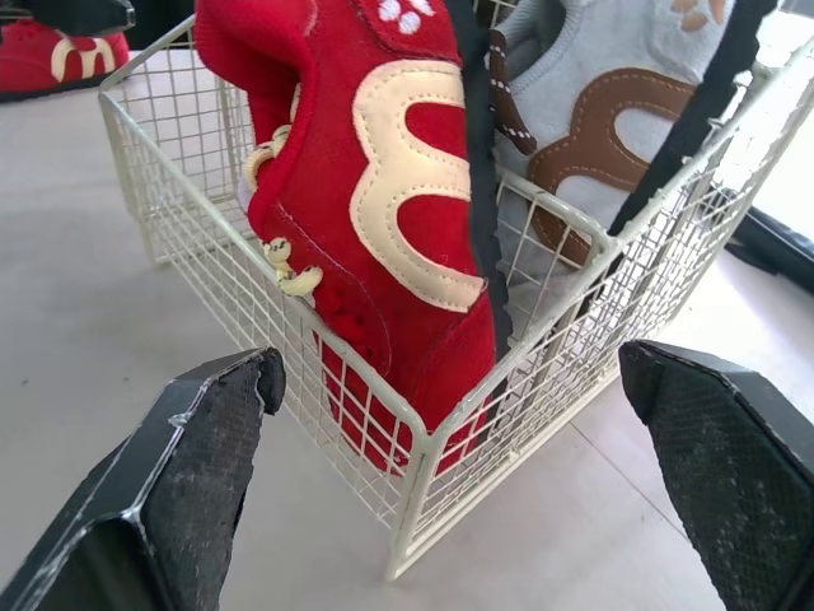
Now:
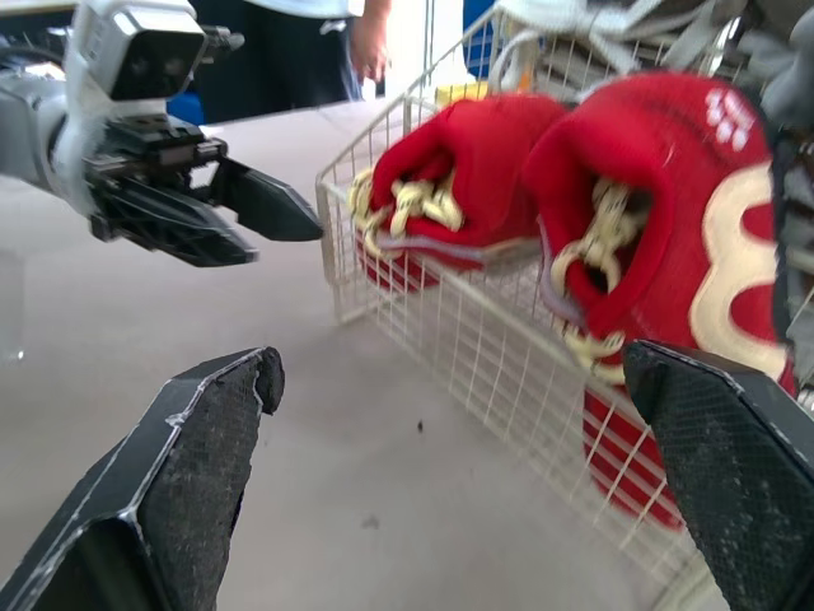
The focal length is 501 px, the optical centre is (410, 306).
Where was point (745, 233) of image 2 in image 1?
[413, 132]
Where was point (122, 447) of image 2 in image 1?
on the gripper
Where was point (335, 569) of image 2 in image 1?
[23, 535]
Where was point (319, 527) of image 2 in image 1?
[23, 487]
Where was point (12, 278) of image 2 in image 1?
out of view
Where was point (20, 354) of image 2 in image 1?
out of view
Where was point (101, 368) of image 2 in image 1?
out of view
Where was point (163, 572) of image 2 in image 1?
on the gripper
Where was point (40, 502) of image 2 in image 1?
out of view
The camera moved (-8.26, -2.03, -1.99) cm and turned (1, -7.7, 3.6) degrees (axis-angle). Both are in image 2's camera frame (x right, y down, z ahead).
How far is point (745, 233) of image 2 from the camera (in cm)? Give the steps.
Same point in image 1: (413, 132)
Lens distortion: small
Without the rotation = (413, 132) rotated by (-1, 7.7, -3.6) degrees = (470, 138)
Parallax in x = 470 - 745 = -275 px
Pixels from centre = 470 - 410 = 60 px
Depth = (focal length * move right - pixels from centre * move ahead) / parallax = (501 * (-8.26) - 60 * (-1.99)) / (-275) = (-4138.26 - (-119.4)) / (-275) = -4018.86 / (-275) = 14.6 cm
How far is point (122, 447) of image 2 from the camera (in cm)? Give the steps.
Same point in image 1: it moves with the camera, so can't triangulate
Depth by eye ≈ 6.5 cm
